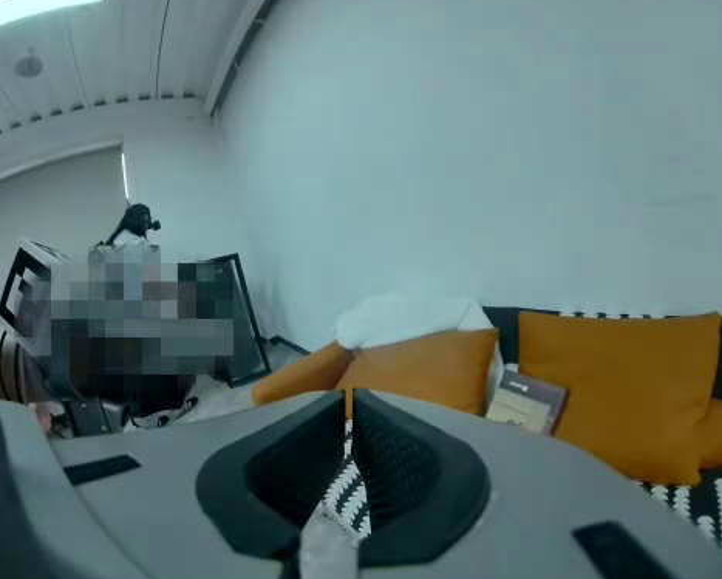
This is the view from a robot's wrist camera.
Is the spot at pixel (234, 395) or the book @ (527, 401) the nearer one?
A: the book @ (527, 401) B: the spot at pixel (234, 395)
A

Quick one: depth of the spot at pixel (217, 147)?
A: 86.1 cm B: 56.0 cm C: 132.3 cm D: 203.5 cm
D

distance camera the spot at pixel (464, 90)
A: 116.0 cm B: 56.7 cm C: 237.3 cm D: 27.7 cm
B

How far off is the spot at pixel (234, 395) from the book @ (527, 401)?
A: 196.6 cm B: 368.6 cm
A

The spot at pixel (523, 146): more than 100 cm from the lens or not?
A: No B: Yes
A

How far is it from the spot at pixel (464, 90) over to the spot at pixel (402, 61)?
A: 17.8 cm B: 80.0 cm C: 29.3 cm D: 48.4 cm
C

